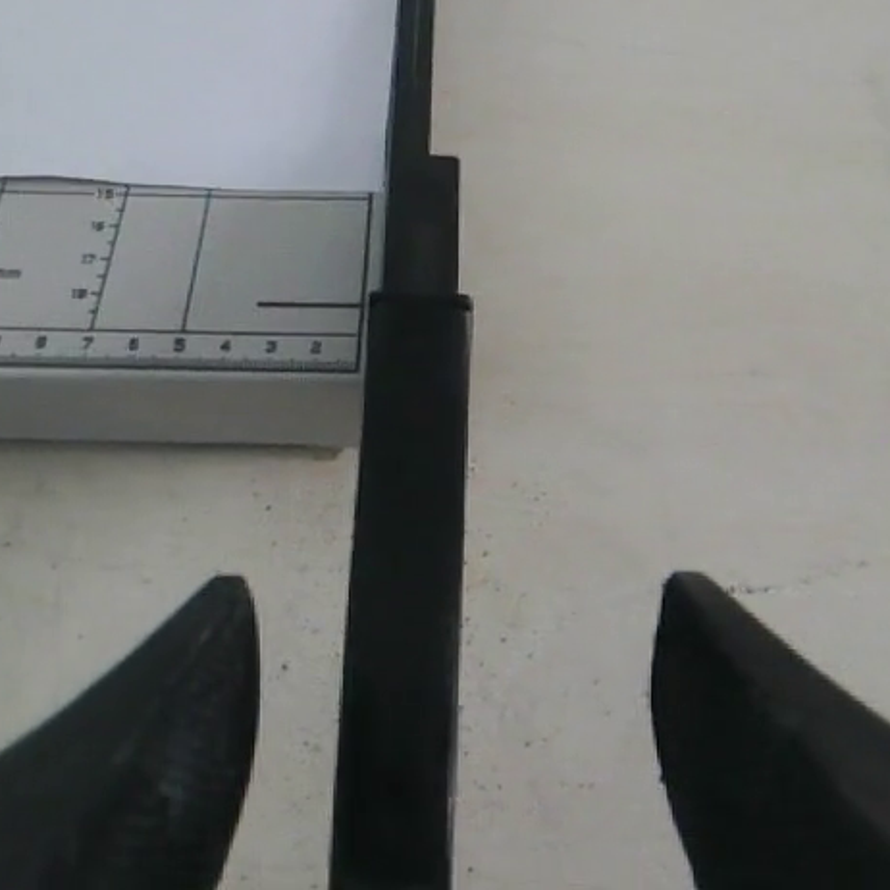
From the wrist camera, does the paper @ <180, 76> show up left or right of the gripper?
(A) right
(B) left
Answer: B
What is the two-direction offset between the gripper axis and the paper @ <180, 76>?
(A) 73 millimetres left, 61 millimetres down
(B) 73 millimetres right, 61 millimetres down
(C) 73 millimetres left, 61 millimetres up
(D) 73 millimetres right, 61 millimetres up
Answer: C
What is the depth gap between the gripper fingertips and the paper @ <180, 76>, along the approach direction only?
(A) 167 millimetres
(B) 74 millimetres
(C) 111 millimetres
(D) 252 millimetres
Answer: A
